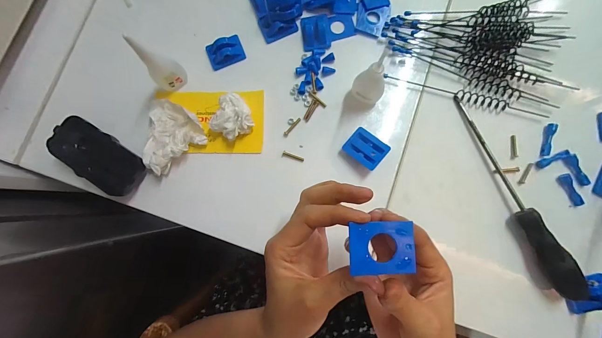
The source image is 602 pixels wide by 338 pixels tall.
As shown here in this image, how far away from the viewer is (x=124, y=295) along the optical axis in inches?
18.69

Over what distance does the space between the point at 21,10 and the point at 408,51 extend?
1.526 feet

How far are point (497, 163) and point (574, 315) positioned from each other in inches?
7.07

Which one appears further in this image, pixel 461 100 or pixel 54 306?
pixel 54 306

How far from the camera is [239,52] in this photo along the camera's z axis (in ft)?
1.082

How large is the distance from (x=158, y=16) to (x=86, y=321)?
46.7 cm

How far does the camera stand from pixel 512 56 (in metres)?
0.307

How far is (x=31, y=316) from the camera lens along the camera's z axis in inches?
12.87

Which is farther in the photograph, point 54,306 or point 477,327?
point 54,306

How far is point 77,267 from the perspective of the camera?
386 millimetres

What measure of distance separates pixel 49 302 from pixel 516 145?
2.022 feet

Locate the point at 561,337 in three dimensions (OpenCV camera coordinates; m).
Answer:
(0.280, 0.181, 0.283)

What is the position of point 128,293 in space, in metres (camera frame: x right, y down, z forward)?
(-0.316, 0.229, 0.485)

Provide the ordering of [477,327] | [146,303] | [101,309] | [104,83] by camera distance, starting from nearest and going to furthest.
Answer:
[477,327] → [104,83] → [101,309] → [146,303]

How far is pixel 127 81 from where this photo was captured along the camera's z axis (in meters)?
0.409

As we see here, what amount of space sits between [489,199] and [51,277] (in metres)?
0.553

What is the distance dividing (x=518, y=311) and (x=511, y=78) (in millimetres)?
262

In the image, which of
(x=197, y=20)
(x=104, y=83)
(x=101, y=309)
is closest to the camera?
(x=197, y=20)

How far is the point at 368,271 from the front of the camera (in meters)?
0.161

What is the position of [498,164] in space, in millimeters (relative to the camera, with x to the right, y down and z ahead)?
(222, -5, 296)

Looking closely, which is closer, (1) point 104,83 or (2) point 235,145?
(2) point 235,145

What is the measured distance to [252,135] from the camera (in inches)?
12.49

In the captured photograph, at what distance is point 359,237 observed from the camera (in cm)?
16.3
